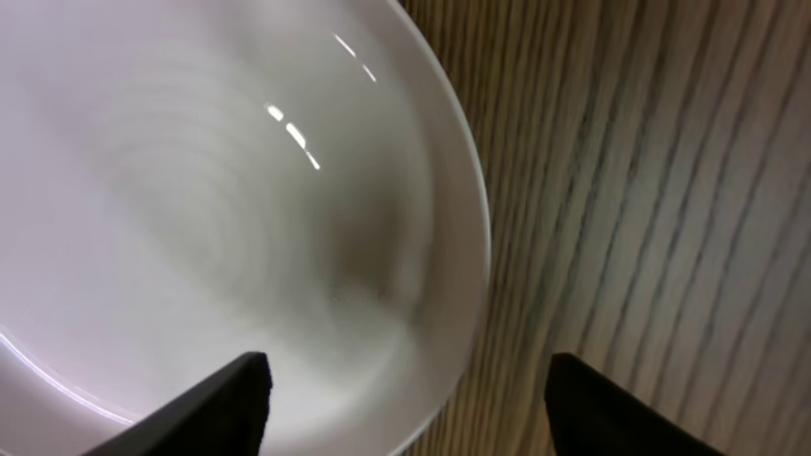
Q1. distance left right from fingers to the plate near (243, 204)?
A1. Left by 4.7 centimetres.

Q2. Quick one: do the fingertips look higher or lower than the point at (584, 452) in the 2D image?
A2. Higher.

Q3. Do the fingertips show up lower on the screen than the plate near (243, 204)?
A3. Yes.

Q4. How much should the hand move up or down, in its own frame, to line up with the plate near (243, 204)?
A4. Up by 2.7 centimetres.

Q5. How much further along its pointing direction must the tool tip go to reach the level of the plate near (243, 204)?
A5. Around 4.1 centimetres.

